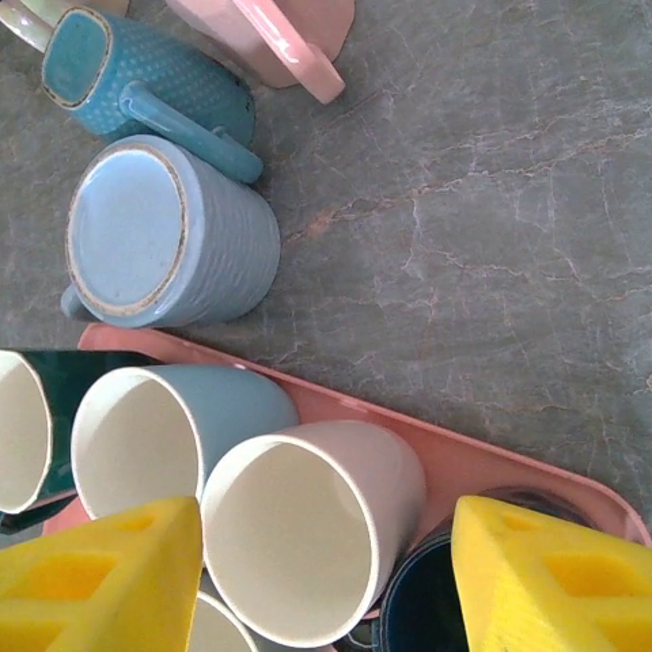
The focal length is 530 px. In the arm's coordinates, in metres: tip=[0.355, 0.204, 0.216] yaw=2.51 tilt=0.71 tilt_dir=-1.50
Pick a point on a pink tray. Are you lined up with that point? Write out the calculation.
Pink tray: at (484, 469)
Going straight down, the gripper lands at: (515, 415)
Error right in the image ≈ -0.015 m
Error up in the image ≈ -0.027 m
Image right, in the arm's axes = (cos(yaw), sin(yaw)) = (cos(2.51), sin(2.51)) = (-0.807, 0.590)
Image up, in the arm's axes = (-sin(yaw), cos(yaw)) = (-0.590, -0.807)
Move = error right × image right + error up × image up = -0.015 × (-0.807, 0.590) + (-0.027) × (-0.590, -0.807) = (0.028, 0.013) m
New position = tip + move = (0.355, 0.204) + (0.028, 0.013) = (0.383, 0.217) m
Distance to move = √(0.028² + 0.013²) = 0.031 m
Lined up (within 0.02 m)? 0.031 ≥ 0.02, so no
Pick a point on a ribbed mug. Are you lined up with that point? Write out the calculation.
Ribbed mug: at (159, 245)
Going straight down, the gripper lands at: (515, 415)
Error right in the image ≈ -0.156 m
Error up in the image ≈ 0.086 m
Image right, in the arm's axes = (cos(yaw), sin(yaw)) = (cos(2.51), sin(2.51)) = (-0.807, 0.590)
Image up, in the arm's axes = (-sin(yaw), cos(yaw)) = (-0.590, -0.807)
Move = error right × image right + error up × image up = -0.156 × (-0.807, 0.590) + 0.086 × (-0.590, -0.807) = (0.075, -0.161) m
New position = tip + move = (0.355, 0.204) + (0.075, -0.161) = (0.430, 0.043) m
Distance to move = √(0.075² + (-0.161)²) = 0.178 m
Lined up (within 0.02 m)? 0.178 ≥ 0.02, so no
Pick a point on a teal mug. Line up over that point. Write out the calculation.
Teal mug: at (146, 82)
Going straight down, the gripper lands at: (515, 415)
Error right in the image ≈ -0.165 m
Error up in the image ≈ 0.172 m
Image right, in the arm's axes = (cos(yaw), sin(yaw)) = (cos(2.51), sin(2.51)) = (-0.807, 0.590)
Image up, in the arm's axes = (-sin(yaw), cos(yaw)) = (-0.590, -0.807)
Move = error right × image right + error up × image up = -0.165 × (-0.807, 0.590) + 0.172 × (-0.590, -0.807) = (0.032, -0.236) m
New position = tip + move = (0.355, 0.204) + (0.032, -0.236) = (0.387, -0.032) m
Distance to move = √(0.032² + (-0.236)²) = 0.238 m
Already lined up (within 0.02 m)? 0.238 ≥ 0.02, so no
